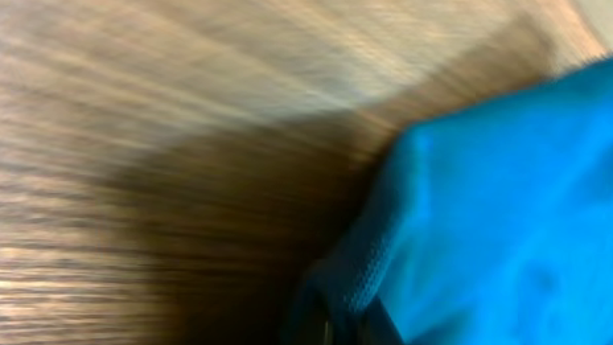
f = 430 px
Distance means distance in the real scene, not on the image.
The distance from the spot at pixel x=440, y=41 to the spot at pixel x=312, y=74 is 5.6 cm.
The direct distance between the spot at pixel x=16, y=177 and the spot at pixel x=554, y=40 works out to 21.0 cm.
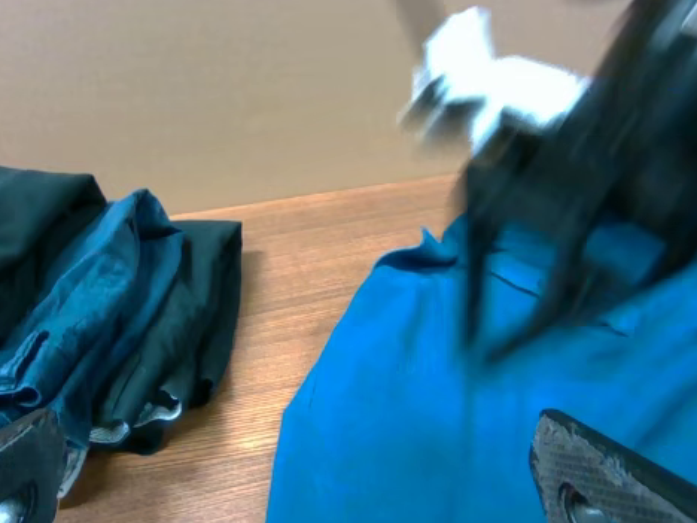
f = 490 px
The distance from the spot at pixel x=234, y=492 to the spot at pixel x=627, y=64 is 26.9 cm.
The direct distance between the spot at pixel x=106, y=160 and the spot at pixel x=247, y=449 works out to 40.5 cm.
